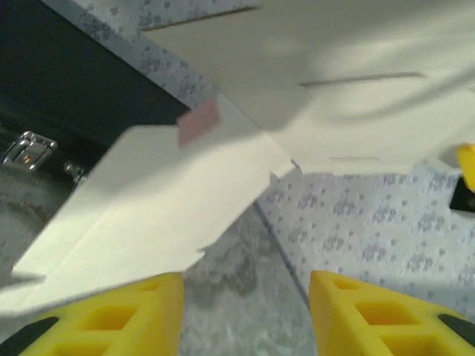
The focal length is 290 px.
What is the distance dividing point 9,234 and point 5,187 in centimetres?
4.5

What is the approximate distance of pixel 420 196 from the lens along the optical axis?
23.90 inches

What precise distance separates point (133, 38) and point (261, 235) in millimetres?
449

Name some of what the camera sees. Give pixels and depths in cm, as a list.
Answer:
- bare metal latch (27, 150): 23.5 cm

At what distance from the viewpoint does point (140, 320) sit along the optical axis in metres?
0.063

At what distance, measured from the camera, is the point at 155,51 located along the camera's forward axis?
1.812 ft

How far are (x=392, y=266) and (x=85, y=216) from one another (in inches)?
24.61

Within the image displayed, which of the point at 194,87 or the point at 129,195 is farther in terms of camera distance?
the point at 194,87

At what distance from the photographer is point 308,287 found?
2.243 feet

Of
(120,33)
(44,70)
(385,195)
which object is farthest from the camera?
(385,195)

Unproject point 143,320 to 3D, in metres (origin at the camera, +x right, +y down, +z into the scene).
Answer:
(-0.021, 0.031, 0.063)

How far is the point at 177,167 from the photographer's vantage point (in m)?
0.191

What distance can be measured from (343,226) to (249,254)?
26.6cm

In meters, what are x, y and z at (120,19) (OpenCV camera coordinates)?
(-0.198, -0.261, 0.474)

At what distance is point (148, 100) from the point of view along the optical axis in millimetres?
397

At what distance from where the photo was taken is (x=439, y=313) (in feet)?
0.208

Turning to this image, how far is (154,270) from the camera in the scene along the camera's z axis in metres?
0.294

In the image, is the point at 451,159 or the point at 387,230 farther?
the point at 387,230
